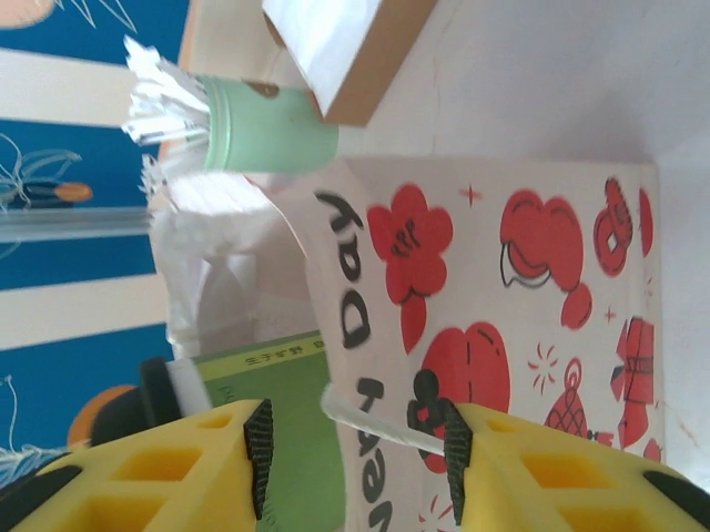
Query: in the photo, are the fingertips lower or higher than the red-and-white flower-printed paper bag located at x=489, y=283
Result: lower
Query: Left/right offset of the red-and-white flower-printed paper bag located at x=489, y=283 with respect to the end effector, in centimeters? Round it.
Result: 5 centimeters right
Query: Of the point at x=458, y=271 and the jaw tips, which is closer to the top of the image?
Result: the point at x=458, y=271
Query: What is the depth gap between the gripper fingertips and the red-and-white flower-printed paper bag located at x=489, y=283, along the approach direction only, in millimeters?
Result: approx. 78 millimeters
